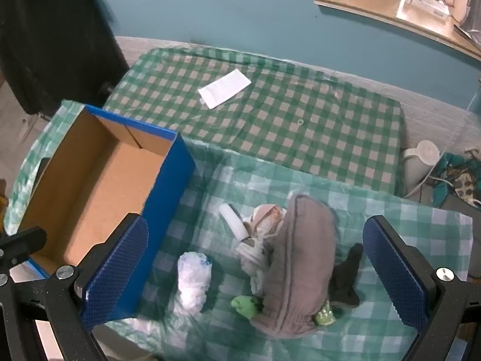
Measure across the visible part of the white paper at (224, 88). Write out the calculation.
Actual size ≈ 19.8 cm
Edges: (201, 101), (246, 77)
Size in the image = sqrt((246 - 201)^2 + (101 - 77)^2) = 51 px
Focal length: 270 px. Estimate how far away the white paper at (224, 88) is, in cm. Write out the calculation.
Distance = focal length * actual size / size in the image = 270 * 19.8 / 51 = 104.8 cm
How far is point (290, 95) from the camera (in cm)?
97.2
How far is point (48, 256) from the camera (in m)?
0.365
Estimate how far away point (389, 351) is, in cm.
28.4
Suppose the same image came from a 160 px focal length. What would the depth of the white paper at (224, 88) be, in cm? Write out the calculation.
Distance = focal length * actual size / size in the image = 160 * 19.8 / 51 = 62.1 cm
